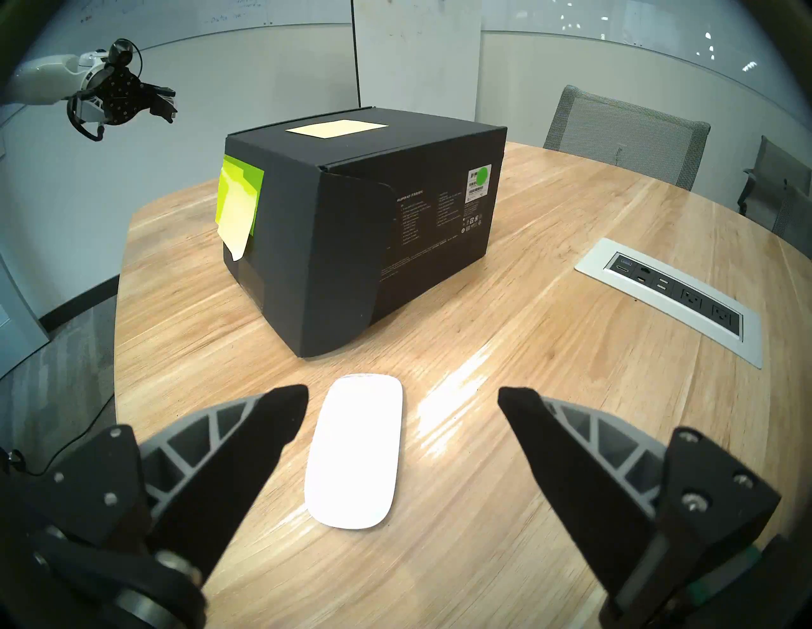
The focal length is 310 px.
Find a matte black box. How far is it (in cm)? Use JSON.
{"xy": [352, 229], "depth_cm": 21.6}
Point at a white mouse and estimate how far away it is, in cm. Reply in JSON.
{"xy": [358, 451], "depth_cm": 19.3}
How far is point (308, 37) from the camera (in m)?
1.646
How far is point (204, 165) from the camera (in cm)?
164.1
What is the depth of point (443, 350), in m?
0.276
